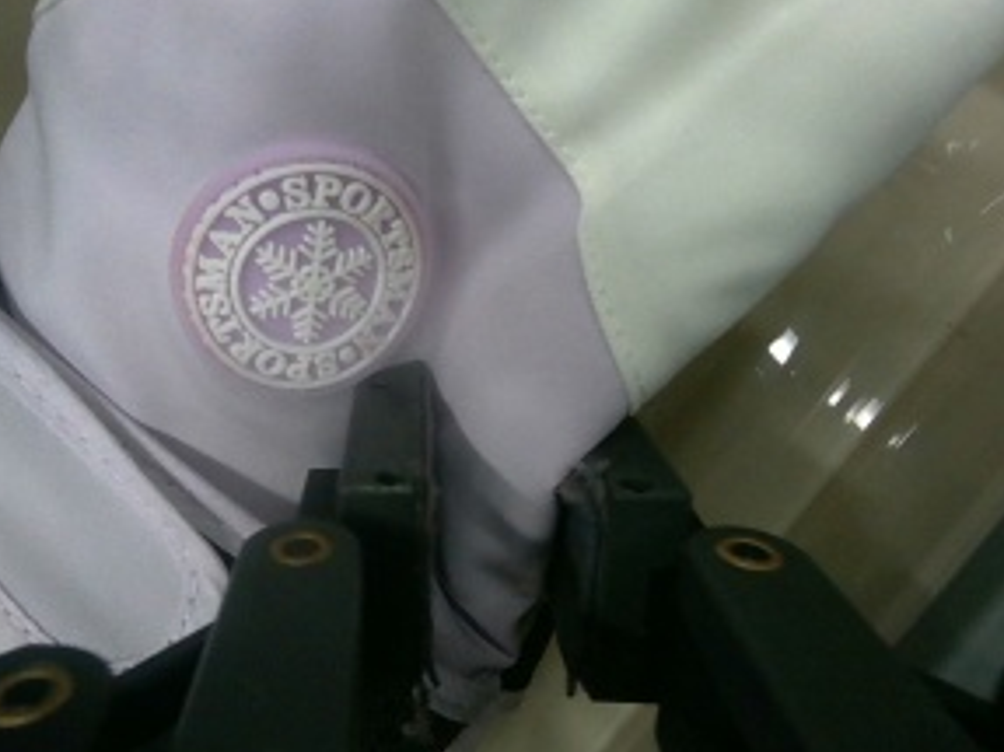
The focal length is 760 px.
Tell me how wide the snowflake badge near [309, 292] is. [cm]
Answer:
2.6 centimeters, roughly.
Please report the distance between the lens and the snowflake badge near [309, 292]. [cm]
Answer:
I'd estimate 8.5 centimeters.
